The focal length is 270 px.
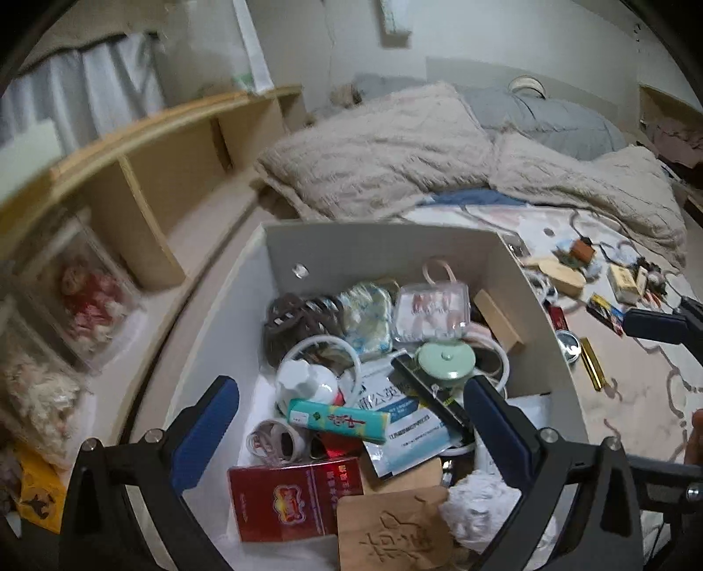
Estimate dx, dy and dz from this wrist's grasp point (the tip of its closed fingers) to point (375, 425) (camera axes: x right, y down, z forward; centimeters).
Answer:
(1.9, 5.1, 4.5)

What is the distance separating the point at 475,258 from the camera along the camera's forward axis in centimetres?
28.1

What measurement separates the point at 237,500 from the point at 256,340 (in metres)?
0.16

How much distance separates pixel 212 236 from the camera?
505 mm

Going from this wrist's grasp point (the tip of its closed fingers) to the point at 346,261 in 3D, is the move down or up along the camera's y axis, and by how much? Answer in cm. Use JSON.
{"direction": "up", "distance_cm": 8.1}

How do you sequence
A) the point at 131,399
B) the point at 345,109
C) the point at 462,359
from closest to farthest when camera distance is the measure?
the point at 462,359 < the point at 131,399 < the point at 345,109

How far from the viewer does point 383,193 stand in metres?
0.48

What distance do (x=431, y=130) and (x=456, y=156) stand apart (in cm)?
9.6

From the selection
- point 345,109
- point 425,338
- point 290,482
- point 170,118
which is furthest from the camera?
point 345,109

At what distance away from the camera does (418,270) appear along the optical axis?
30.2 cm

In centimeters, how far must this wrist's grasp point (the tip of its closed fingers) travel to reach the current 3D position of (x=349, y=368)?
9.5

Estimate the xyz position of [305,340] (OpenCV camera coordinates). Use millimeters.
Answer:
(-40, 35, 244)

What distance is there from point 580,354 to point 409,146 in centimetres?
55.0

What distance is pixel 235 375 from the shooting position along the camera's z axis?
21.2 cm

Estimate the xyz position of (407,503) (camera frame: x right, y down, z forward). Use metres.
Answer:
(0.036, 0.125, 0.132)

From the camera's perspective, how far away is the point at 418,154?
551 mm

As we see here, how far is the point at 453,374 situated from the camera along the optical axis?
197 millimetres

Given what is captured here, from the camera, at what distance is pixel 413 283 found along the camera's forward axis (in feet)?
1.03

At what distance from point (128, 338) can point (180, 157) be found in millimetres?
592

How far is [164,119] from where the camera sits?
0.29m

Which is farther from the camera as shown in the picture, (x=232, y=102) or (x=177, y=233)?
(x=177, y=233)

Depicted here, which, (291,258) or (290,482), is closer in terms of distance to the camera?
(290,482)

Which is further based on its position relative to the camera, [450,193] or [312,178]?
[450,193]

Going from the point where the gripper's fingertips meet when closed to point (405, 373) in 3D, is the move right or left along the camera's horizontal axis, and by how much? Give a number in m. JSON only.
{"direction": "right", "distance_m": 0.043}

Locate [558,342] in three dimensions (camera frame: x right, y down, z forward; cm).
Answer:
(15.3, 3.0, 15.5)

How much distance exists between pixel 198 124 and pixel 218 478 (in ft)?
3.18

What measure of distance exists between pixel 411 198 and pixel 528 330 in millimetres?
413
